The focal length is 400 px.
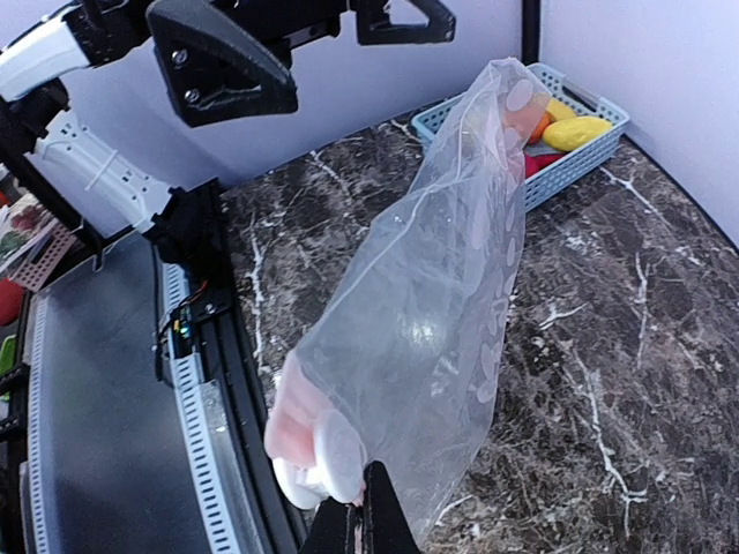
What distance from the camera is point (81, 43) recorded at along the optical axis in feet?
0.714

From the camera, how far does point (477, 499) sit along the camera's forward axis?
0.355 metres

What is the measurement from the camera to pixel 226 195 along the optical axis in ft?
2.264

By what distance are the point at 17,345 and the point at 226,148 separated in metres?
0.630

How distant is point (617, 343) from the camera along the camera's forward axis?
0.401m

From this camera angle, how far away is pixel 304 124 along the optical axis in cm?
70.5

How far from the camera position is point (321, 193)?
0.635 meters

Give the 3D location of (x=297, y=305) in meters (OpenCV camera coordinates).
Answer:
(-0.083, 0.037, 0.530)

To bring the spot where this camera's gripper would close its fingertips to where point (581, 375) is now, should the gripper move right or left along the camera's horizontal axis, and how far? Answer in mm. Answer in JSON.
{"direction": "right", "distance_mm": 255}

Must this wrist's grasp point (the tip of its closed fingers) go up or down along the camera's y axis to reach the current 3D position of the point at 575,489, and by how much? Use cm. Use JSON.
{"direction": "down", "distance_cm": 17.2}

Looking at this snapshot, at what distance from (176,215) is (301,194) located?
0.738 feet

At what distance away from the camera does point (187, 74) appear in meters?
0.149

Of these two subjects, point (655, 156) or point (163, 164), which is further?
point (163, 164)

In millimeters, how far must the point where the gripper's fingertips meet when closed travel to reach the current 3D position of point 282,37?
213

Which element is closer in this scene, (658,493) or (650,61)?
(658,493)

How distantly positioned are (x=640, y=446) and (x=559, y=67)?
715 mm

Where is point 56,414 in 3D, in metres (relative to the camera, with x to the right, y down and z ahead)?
(-0.525, 0.238, 0.518)

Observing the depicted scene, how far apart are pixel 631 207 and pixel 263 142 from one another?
2.107 ft

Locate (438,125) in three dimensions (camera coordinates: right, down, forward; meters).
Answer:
(0.126, -0.242, 0.589)

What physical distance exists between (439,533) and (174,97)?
429mm

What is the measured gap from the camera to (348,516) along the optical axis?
6.9 cm

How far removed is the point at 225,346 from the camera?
0.517 m

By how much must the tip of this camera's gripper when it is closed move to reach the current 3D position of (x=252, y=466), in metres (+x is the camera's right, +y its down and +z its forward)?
(-0.127, 0.173, 0.329)

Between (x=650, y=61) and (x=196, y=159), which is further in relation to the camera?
(x=196, y=159)

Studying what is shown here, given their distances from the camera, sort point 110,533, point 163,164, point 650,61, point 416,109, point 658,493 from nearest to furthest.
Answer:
1. point 658,493
2. point 110,533
3. point 650,61
4. point 163,164
5. point 416,109

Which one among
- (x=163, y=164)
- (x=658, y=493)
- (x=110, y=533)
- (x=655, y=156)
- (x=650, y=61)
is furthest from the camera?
(x=163, y=164)

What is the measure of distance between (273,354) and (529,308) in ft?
1.078
